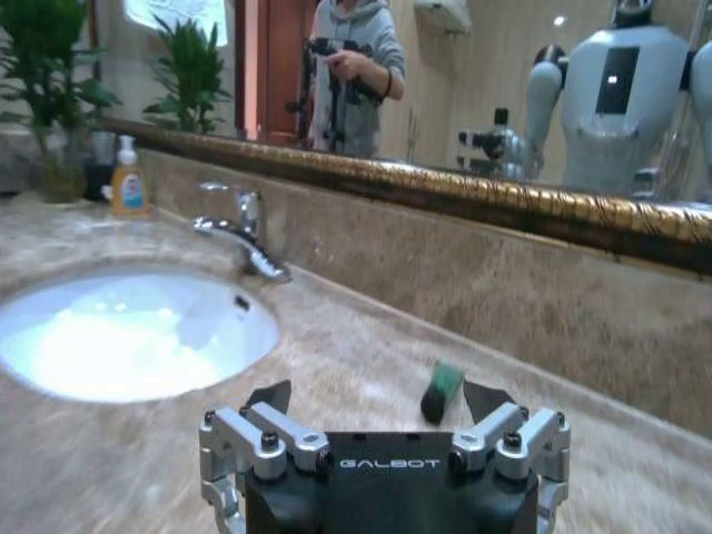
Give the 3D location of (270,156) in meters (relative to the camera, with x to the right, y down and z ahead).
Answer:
(-0.180, -0.181, 0.730)

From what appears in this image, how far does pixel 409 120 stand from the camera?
2393mm

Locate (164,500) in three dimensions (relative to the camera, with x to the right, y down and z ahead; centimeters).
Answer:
(-14.2, 12.2, 26.2)

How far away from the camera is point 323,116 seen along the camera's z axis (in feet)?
5.395

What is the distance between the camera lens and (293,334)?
0.499m

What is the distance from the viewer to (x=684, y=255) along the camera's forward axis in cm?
37.3

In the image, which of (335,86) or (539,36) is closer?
(335,86)

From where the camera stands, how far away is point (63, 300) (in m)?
0.519

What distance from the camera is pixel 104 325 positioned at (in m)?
0.475

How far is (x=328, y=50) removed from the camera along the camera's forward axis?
5.122ft

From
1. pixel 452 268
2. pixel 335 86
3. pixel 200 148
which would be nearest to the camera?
pixel 452 268

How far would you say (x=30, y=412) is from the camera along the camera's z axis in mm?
323

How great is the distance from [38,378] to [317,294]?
0.369 m

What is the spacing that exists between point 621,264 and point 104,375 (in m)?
0.577

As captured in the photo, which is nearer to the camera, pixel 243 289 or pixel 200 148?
pixel 243 289

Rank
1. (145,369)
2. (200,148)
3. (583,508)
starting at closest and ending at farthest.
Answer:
1. (583,508)
2. (145,369)
3. (200,148)

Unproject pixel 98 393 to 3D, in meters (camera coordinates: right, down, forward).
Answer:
(-0.260, 0.087, 0.358)

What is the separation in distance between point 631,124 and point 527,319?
0.810m

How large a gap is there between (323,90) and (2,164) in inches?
43.51

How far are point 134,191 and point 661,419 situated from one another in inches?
44.40

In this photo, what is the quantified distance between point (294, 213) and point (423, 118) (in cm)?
202.1

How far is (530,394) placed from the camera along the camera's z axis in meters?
0.427
